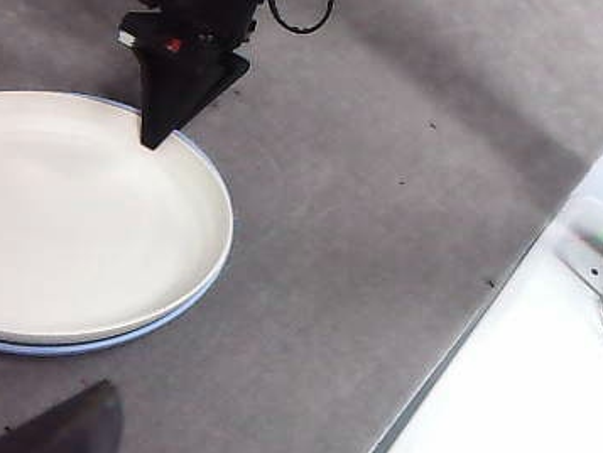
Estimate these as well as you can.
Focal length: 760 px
Question: How far would the fingers have to move in a straight line to touch the white plate at (17, 213) (centimetres)? Round it. Digits only.
Answer: 43

